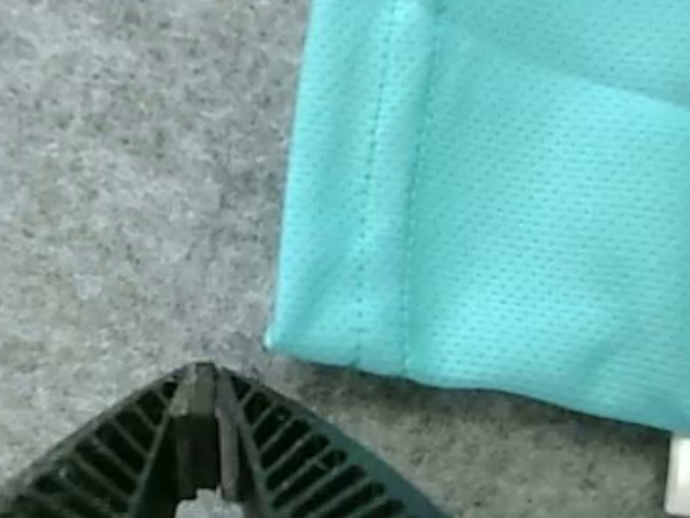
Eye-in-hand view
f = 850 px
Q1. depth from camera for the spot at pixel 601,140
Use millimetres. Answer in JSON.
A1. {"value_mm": 122}

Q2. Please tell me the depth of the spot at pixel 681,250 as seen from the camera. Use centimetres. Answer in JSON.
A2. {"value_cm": 12.2}

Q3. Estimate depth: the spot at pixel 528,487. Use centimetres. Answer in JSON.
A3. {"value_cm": 13.5}

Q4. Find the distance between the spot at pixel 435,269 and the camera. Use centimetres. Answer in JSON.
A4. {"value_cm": 12.1}

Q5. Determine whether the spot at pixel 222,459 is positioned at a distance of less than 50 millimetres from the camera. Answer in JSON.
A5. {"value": false}

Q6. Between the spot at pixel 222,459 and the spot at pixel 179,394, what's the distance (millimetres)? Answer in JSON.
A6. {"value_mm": 11}

